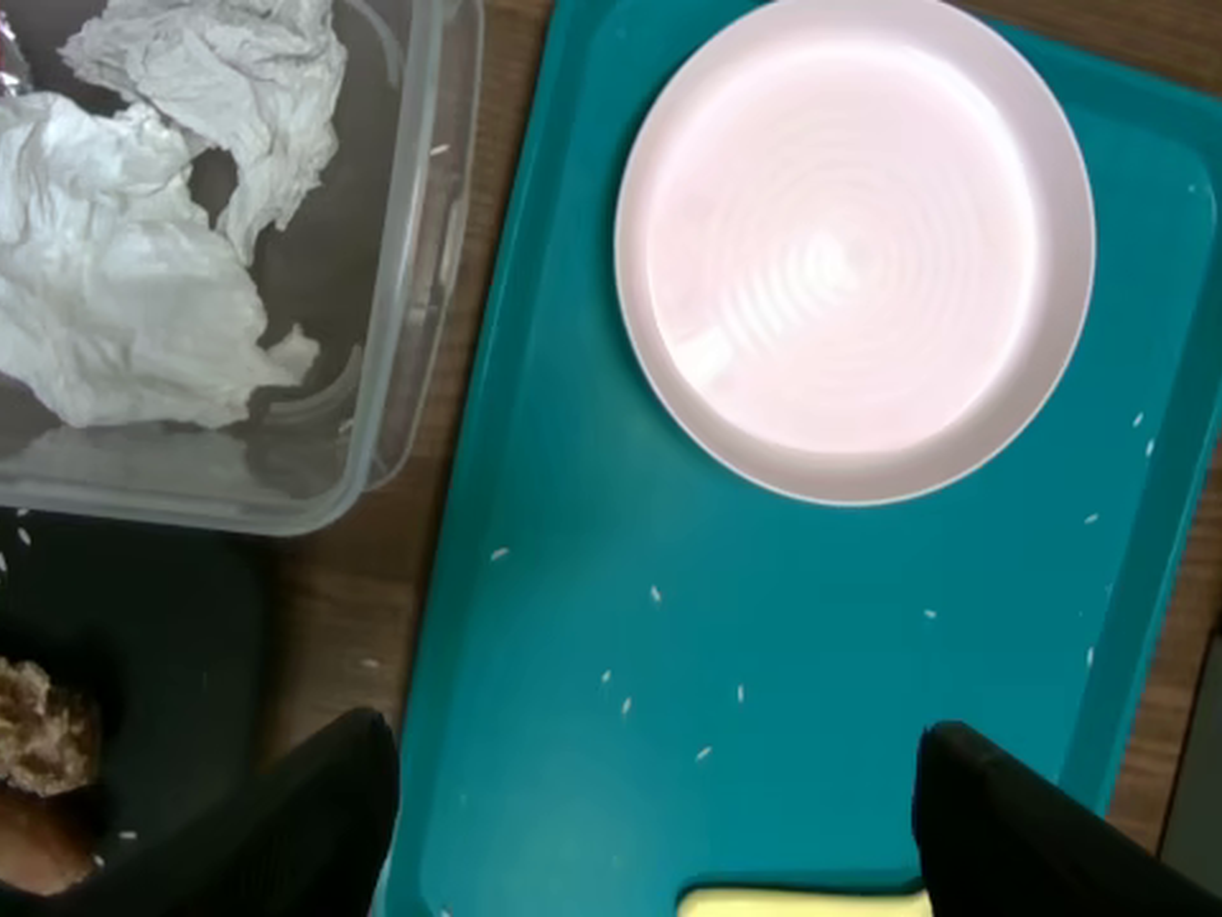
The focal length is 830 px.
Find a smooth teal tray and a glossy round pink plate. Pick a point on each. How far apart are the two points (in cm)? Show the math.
Smooth teal tray: pixel (861, 666), depth ≈ 34.6 cm
Glossy round pink plate: pixel (854, 243), depth ≈ 31.9 cm
Gap in the image plane ≈ 17.0 cm
Depth gap = 34.6 - 31.9 = 2.7 cm
Straight-line distance = √(gap in the image plane² + depth gap²) = √(17.0² + 2.7²) = 17.2 cm
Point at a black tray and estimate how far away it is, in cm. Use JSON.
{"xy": [151, 640], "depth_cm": 29.4}
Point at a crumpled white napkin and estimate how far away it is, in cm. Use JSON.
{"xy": [85, 243], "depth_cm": 24.5}
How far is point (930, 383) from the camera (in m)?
0.331
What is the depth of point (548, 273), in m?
0.304
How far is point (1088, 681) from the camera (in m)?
0.367
